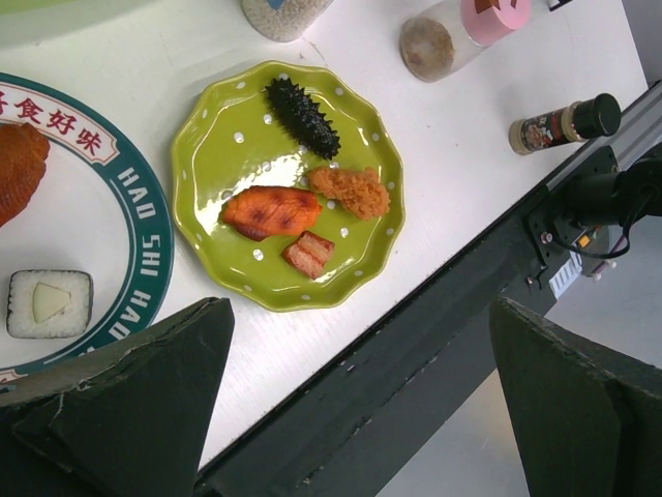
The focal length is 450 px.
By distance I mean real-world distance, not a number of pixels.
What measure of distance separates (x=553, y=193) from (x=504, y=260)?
0.378 ft

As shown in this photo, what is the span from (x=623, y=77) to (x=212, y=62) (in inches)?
22.35

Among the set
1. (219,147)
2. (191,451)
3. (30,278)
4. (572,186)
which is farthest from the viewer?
(572,186)

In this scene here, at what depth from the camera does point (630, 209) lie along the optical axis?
443mm

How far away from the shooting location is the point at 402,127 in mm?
429

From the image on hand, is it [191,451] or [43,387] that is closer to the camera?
[43,387]

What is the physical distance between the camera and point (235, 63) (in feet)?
1.173

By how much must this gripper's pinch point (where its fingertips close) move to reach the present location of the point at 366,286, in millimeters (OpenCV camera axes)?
(24, 14, 261)

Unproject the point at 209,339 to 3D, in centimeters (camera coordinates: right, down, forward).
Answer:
(-3.5, 2.6, 13.2)

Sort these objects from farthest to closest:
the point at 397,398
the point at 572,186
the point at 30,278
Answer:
the point at 572,186 → the point at 397,398 → the point at 30,278

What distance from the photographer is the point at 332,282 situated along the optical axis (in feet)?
1.255

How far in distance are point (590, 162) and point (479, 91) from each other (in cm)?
20.0

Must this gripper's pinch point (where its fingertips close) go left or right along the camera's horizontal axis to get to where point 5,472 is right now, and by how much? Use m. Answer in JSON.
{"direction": "left", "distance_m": 0.052}

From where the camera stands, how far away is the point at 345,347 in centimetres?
40.9

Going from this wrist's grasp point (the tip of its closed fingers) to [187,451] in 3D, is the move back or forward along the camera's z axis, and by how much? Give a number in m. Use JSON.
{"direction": "back", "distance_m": 0.032}

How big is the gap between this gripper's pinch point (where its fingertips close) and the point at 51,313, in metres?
0.219

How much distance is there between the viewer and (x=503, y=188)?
19.30 inches

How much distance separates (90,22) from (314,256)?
8.82 inches

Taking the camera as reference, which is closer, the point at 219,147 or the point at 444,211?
the point at 219,147

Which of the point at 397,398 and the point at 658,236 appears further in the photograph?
the point at 658,236

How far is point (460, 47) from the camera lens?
37.6 centimetres

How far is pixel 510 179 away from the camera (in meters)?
0.495

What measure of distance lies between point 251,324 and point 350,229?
0.376 ft

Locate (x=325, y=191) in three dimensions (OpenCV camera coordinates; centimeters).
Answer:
(-0.4, -4.6, 36.4)

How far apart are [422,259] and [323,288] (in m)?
0.116

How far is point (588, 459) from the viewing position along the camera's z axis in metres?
0.080

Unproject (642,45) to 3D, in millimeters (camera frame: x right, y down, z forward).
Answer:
(481, -314, 656)
